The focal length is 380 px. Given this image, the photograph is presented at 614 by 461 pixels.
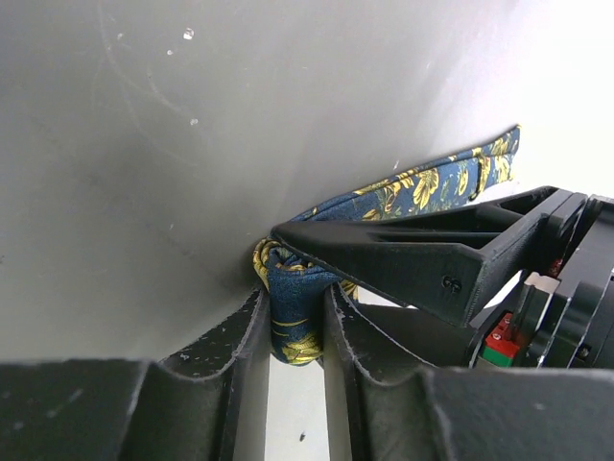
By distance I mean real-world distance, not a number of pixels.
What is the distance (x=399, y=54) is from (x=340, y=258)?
0.123 metres

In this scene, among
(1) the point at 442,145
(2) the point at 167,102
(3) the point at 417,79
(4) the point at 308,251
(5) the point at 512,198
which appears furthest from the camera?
(1) the point at 442,145

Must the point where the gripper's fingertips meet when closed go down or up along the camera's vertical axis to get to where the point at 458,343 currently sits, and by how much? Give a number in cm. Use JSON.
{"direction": "down", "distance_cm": 2.4}

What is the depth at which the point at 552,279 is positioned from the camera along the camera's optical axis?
9.8 centimetres

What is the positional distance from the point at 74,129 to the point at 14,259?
0.031 metres

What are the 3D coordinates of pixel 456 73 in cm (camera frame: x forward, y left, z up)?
(26.3, -10.5, 11.3)

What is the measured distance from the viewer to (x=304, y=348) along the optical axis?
0.440 ft

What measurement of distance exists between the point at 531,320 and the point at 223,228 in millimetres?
96

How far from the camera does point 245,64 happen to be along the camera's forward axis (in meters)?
0.113

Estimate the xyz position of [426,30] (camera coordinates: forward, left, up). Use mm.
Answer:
(203, -65, 111)

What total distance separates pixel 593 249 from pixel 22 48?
0.157 m

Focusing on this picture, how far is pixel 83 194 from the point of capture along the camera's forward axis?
0.290ft

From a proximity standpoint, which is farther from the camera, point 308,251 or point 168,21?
point 308,251

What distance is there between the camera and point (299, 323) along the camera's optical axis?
13.1 centimetres

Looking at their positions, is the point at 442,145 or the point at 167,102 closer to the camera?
the point at 167,102

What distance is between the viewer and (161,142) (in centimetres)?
10.0

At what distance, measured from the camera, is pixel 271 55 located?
12.1cm

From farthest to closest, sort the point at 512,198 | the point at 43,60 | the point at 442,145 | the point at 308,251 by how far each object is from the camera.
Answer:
the point at 442,145 → the point at 512,198 → the point at 308,251 → the point at 43,60

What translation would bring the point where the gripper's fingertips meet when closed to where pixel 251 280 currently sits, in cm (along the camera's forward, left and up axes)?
(0.3, 1.8, 0.1)

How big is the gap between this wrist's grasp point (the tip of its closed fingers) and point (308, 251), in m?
0.021

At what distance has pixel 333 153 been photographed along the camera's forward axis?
169mm

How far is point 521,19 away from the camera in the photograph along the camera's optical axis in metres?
0.358

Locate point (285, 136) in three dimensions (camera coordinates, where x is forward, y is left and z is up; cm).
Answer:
(13.9, 0.8, 3.6)

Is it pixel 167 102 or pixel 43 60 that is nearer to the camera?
pixel 43 60

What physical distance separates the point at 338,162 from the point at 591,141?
2.069 ft

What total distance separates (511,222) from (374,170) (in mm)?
85

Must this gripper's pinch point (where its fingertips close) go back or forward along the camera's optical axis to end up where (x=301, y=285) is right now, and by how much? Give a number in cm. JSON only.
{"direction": "back", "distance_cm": 2.1}
